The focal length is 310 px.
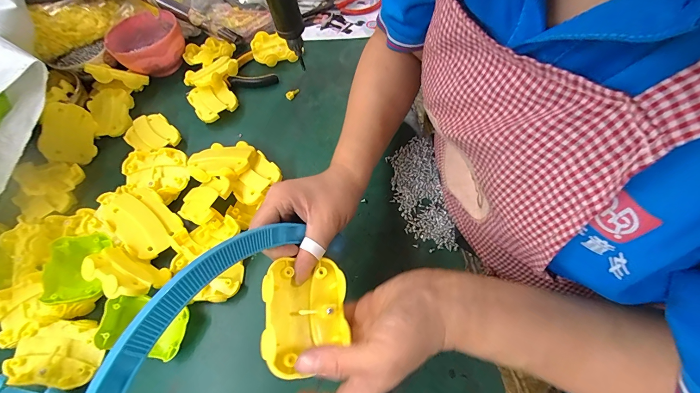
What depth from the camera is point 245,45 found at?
58.3 centimetres

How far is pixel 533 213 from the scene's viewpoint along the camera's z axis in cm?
19.3

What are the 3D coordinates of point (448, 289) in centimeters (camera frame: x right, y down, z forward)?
(6.7, 6.3, 21.0)

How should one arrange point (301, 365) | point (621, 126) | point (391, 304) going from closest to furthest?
point (621, 126) → point (301, 365) → point (391, 304)

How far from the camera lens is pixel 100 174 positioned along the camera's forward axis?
1.468ft

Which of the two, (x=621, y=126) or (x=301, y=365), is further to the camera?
(x=301, y=365)

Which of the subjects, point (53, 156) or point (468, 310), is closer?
point (468, 310)

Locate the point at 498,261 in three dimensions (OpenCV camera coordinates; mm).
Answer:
(143, 63, 297)

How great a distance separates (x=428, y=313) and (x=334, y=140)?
0.31 metres

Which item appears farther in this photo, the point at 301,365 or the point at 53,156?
the point at 53,156

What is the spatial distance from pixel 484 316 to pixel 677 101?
14.6 cm

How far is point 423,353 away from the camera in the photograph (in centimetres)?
19.5

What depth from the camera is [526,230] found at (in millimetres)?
204

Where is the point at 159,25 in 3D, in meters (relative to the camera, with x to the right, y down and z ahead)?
(-0.351, -0.316, 0.571)

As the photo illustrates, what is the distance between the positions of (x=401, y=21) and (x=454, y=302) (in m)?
0.26

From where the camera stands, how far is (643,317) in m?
0.20

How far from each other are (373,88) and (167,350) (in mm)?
348

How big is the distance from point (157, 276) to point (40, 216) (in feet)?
0.61

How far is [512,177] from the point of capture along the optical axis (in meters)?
0.20

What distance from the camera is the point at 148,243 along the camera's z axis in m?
0.36

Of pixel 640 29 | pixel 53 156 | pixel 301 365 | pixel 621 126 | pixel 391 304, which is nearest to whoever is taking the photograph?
pixel 640 29

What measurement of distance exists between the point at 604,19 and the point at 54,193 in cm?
56.8

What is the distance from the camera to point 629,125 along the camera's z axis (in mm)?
135
